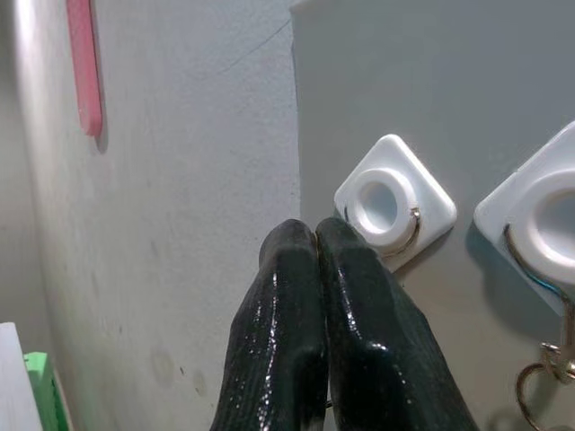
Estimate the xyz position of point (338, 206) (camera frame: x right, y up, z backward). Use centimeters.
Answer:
(2.2, 0.4, -15.3)

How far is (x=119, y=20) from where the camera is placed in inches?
15.51

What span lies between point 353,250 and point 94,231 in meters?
0.671

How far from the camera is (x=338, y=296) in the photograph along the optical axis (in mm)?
66

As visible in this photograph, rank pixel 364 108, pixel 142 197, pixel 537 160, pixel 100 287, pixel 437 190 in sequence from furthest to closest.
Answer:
1. pixel 100 287
2. pixel 142 197
3. pixel 364 108
4. pixel 437 190
5. pixel 537 160

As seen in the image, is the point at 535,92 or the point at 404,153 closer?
the point at 535,92

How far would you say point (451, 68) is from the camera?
11.5 centimetres

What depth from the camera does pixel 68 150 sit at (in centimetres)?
73.0

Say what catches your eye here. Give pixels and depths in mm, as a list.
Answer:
- pink strip [84,63]: 472 mm

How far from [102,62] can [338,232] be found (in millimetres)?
499

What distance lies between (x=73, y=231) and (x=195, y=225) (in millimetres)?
683

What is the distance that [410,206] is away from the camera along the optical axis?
0.403 feet

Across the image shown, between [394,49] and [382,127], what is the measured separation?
28 mm

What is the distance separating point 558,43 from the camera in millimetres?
93

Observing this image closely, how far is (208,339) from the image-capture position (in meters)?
0.300

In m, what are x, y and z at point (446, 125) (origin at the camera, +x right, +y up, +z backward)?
(0.052, 0.029, -0.118)

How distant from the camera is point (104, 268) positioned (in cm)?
61.7

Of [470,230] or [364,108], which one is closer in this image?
[470,230]
